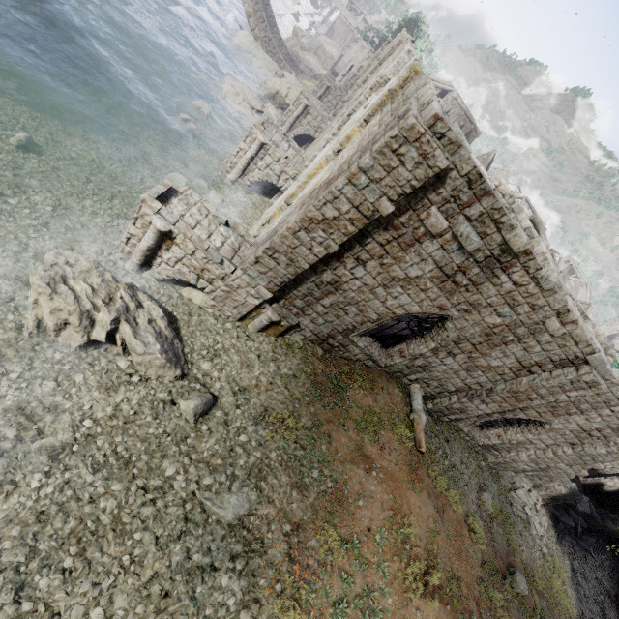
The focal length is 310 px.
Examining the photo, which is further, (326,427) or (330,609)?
(326,427)

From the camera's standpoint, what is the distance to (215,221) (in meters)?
10.8

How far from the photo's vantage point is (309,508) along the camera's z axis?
27.6ft

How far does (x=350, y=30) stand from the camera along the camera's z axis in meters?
76.7

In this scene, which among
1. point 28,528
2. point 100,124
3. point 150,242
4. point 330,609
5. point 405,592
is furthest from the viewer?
point 100,124

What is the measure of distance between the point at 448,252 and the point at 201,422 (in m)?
8.27

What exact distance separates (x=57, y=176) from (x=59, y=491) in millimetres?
10870

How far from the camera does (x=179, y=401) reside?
882 centimetres

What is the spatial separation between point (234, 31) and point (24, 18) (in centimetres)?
2511

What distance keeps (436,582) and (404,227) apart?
9060 mm

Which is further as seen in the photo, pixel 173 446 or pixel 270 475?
pixel 270 475

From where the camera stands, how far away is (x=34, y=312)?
8039 mm

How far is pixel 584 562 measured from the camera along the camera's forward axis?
17.0 m

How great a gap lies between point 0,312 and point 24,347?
1.18 meters

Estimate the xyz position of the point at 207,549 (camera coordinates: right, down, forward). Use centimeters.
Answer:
(-235, 553, 712)

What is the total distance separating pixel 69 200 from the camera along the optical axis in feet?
36.6

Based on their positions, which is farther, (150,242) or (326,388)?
(326,388)

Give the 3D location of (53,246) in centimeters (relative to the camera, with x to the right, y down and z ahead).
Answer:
(-810, -201, 980)

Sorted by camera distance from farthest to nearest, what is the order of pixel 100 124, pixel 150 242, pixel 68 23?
pixel 68 23 → pixel 100 124 → pixel 150 242

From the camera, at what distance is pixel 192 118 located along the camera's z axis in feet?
61.2

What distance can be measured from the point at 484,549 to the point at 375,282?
9657mm

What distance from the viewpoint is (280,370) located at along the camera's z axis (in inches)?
429

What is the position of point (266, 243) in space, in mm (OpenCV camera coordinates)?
(-1284, -1977, 9234)
